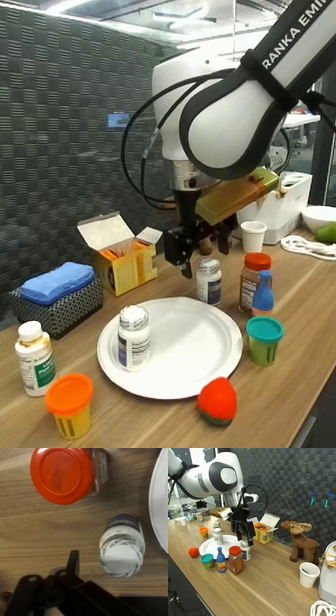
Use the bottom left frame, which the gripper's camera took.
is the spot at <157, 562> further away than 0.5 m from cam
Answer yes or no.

no

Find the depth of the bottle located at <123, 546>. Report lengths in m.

0.147 m

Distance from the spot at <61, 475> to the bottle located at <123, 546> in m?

0.077 m

